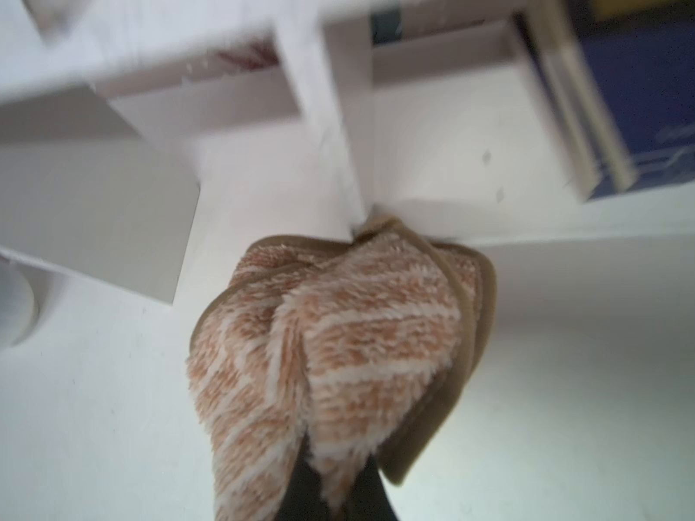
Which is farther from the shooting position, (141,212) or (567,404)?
(141,212)

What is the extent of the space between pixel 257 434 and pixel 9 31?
127 mm

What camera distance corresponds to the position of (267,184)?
1.196 feet

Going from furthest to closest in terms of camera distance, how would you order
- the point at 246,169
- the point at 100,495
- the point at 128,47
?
the point at 246,169
the point at 100,495
the point at 128,47

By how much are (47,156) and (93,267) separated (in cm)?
8.6

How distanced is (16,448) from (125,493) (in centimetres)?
15.1

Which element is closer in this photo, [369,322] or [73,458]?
[369,322]

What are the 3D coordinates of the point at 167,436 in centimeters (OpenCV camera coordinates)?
(-17.6, 15.9, 27.5)

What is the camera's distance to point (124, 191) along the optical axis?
269 millimetres

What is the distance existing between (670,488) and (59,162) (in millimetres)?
488

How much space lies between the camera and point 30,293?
1.091 ft

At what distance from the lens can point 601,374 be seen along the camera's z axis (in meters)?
0.239

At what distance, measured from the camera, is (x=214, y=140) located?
410mm

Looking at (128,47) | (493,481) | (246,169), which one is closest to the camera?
(128,47)

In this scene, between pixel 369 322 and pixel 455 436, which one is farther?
pixel 455 436

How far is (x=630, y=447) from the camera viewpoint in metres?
0.221

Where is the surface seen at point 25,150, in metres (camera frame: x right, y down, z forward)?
(-0.222, -0.071, 0.189)

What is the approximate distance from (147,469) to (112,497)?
0.039 metres

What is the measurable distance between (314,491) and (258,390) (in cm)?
3.6

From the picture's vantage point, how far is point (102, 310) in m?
0.337

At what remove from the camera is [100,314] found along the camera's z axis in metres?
0.336

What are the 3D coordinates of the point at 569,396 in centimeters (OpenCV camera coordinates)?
(17.2, 9.9, 23.8)

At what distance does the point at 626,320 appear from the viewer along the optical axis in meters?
0.250
